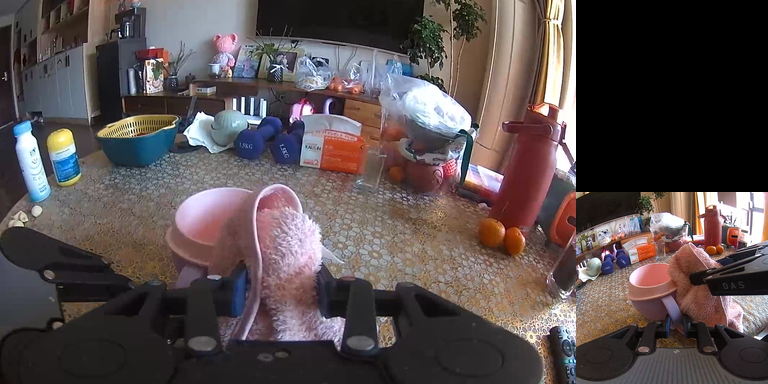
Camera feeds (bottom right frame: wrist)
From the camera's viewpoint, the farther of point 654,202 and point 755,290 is point 654,202.
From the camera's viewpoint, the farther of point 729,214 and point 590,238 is point 729,214.
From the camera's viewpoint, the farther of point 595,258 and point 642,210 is point 642,210.
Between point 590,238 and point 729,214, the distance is nine feet.
